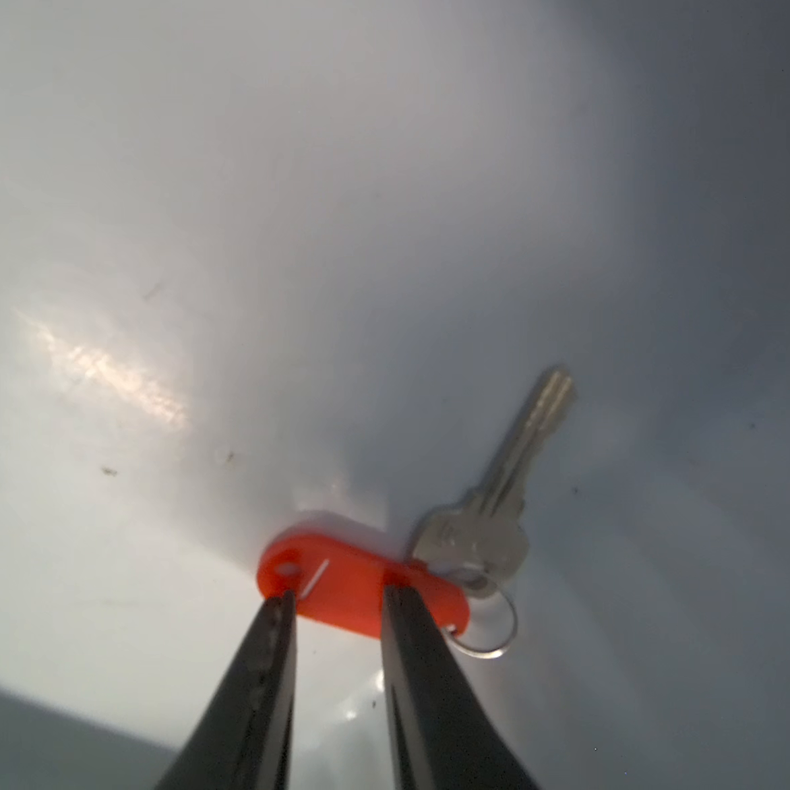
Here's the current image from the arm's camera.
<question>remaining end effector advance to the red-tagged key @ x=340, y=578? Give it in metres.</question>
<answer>0.006 metres</answer>
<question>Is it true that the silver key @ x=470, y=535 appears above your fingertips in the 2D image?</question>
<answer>yes</answer>
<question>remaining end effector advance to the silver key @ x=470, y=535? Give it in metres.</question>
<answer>0.008 metres</answer>
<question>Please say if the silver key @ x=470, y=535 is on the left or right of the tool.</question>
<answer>right</answer>
